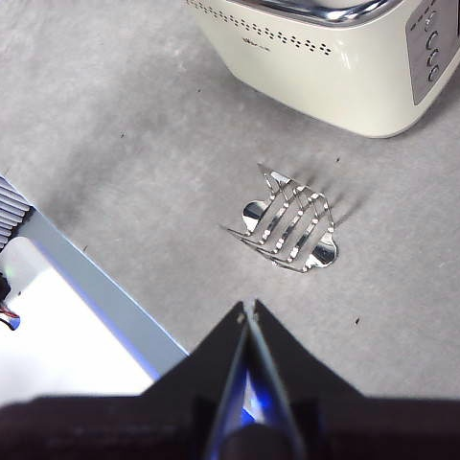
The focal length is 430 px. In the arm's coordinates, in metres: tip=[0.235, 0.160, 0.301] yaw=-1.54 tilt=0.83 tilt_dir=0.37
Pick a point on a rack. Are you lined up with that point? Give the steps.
Rack: at (289, 228)
Spot straight below the gripper: (362, 387)
Error right in the picture ≈ -0.058 m
Error up in the picture ≈ 0.153 m
Picture right, in the arm's axes = (cos(yaw), sin(yaw)) = (cos(-1.54), sin(-1.54)) = (0.031, -1.000)
Picture up, in the arm's axes = (-sin(yaw), cos(yaw)) = (1.000, 0.031)
Move = error right × picture right + error up × picture up = -0.058 × (0.031, -1.000) + 0.153 × (1.000, 0.031) = (0.151, 0.063) m
Target = tip + move = (0.235, 0.160) + (0.151, 0.063) = (0.386, 0.223) m
Length of the move = √(0.151² + 0.063²) = 0.164 m
Lined up (within 0.02 m)? 0.164 ≥ 0.02, so no
